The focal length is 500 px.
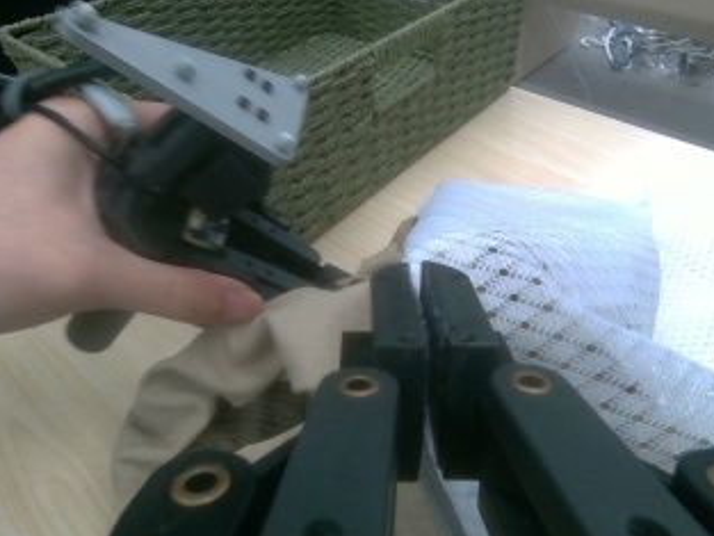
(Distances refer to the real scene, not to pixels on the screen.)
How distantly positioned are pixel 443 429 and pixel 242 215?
0.17 meters

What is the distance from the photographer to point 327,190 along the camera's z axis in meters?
0.36

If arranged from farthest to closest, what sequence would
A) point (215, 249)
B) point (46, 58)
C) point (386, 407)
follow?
point (46, 58) > point (215, 249) > point (386, 407)

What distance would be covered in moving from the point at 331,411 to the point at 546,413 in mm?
27

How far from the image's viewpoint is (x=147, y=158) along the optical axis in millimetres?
175

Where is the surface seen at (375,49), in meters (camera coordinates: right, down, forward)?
(0.013, -0.148, 0.335)

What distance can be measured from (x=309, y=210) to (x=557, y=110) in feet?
0.97

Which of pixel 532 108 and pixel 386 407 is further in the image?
pixel 532 108

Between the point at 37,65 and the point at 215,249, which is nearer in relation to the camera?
the point at 215,249

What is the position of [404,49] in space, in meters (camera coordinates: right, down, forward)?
(0.035, -0.159, 0.357)

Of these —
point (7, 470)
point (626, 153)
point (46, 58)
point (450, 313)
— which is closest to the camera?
point (450, 313)

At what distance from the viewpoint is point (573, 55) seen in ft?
6.27

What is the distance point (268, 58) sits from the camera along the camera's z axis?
1.897 feet

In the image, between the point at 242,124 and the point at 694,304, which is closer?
the point at 242,124

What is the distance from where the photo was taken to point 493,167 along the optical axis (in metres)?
0.43

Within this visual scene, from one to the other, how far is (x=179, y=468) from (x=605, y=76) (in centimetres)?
210.2

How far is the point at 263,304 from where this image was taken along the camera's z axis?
200 mm

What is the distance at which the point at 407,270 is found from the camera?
4.34 inches

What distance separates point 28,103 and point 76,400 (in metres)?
0.19

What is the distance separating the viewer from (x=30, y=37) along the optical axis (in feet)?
1.30

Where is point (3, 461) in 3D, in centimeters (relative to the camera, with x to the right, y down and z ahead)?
(-19.3, 10.6, 27.4)

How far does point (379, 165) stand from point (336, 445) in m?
0.36

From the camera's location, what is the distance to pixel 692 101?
1.66 meters
